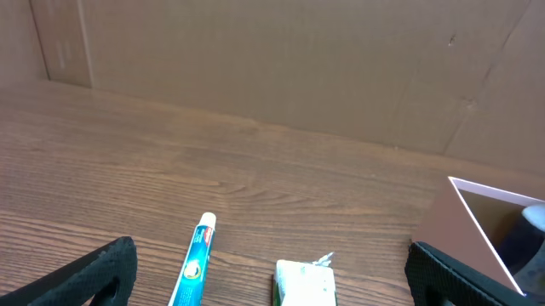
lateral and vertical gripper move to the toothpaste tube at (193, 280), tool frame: left 7.0 cm and down 13.7 cm
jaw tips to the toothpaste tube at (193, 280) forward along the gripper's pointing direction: 10.0 cm
